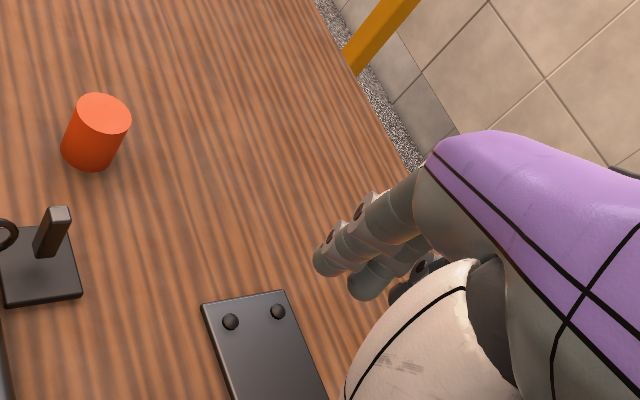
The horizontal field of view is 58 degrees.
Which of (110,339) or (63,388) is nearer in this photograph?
(63,388)

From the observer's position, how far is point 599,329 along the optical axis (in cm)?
6.4

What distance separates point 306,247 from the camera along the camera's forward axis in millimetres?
664

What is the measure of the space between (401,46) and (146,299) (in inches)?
82.48

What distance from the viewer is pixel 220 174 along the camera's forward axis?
654 millimetres

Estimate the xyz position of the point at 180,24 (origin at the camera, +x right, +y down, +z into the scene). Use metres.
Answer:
(-0.187, -0.235, 0.770)

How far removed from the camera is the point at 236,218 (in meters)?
0.630

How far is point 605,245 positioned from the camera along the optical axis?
7.0 centimetres

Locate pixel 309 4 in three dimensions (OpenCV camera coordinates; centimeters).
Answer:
(-1.8, -34.1, 100.3)

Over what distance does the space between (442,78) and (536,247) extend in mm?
1673

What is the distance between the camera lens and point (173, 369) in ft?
1.618

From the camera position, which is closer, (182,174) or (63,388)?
(63,388)

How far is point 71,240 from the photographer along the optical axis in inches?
20.02

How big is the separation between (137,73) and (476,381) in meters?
0.658

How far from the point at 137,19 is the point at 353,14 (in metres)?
2.021

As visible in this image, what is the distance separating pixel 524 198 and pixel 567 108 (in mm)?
1455

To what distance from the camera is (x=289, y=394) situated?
532 millimetres

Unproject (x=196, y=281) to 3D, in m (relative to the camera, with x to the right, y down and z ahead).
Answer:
(-0.119, 0.079, 0.556)

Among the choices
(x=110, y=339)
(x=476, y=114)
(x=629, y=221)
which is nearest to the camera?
(x=629, y=221)

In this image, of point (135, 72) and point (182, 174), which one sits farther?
point (135, 72)

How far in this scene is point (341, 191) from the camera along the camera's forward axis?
29.83 inches

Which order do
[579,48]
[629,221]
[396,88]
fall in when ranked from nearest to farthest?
[629,221]
[579,48]
[396,88]

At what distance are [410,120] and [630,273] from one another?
2380 mm
